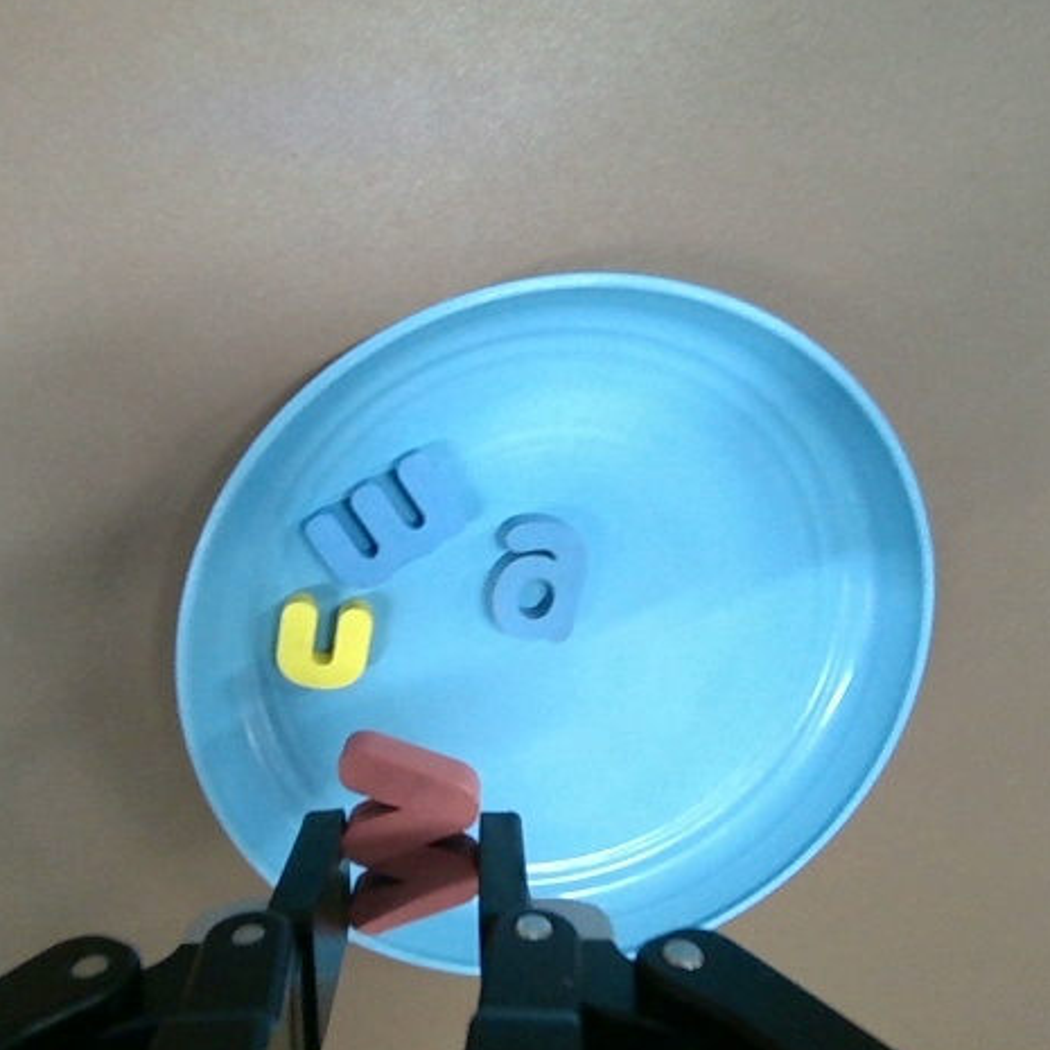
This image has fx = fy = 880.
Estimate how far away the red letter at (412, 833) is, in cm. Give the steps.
Actual size ~ 2.1 cm
Opposite edges: (344, 833), (466, 833)
Size in the image = 466 - 344 = 122 px
Depth = focal length * actual size / size in the image = 880 * 2.1 / 122 = 15.1 cm
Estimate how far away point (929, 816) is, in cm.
29.0
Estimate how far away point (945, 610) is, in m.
0.265
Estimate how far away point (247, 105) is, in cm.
19.5
